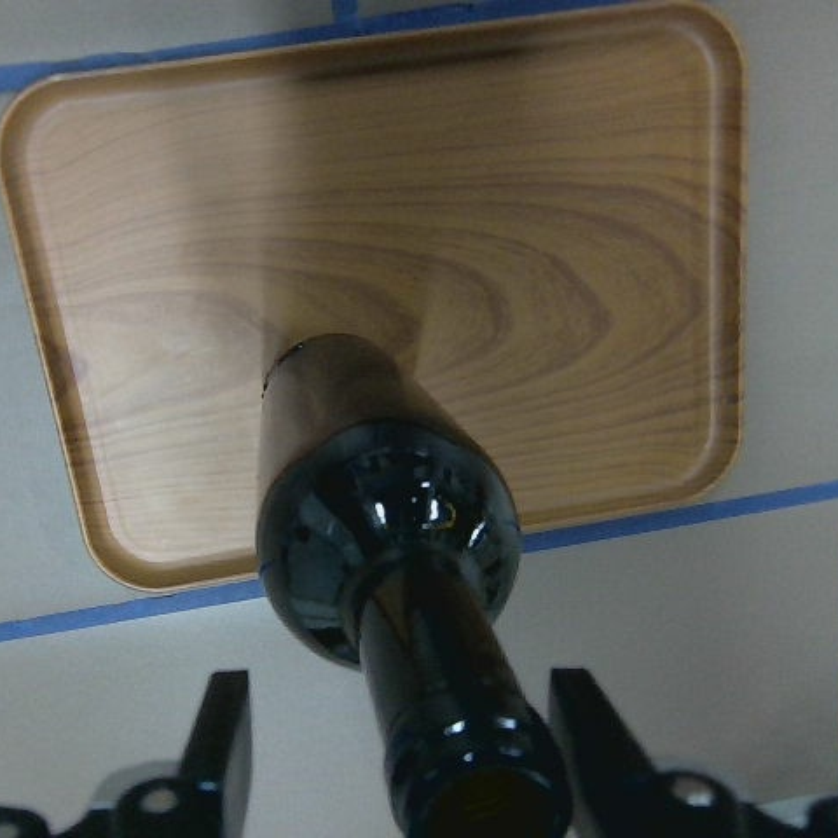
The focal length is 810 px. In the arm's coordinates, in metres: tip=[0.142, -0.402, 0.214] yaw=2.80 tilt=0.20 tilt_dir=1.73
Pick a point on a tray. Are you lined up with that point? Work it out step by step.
Tray: pixel (501, 201)
Where the gripper would land: (397, 711)
Offset right in the image ≈ 0.082 m
Offset up in the image ≈ 0.095 m
Image right, in the arm's axes = (cos(yaw), sin(yaw)) = (cos(2.80), sin(2.80)) = (-0.942, 0.335)
Image up, in the arm's axes = (-sin(yaw), cos(yaw)) = (-0.335, -0.942)
Move = offset right * image right + offset up * image up = 0.082 * (-0.942, 0.335) + 0.095 * (-0.335, -0.942) = (-0.109, -0.062) m
Goal = tip + move = (0.142, -0.402) + (-0.109, -0.062) = (0.033, -0.464) m
Length of the move = sqrt((-0.109)^2 + (-0.062)^2) = 0.125 m
Lined up (within 0.02 m)? 0.125 >= 0.02, so no
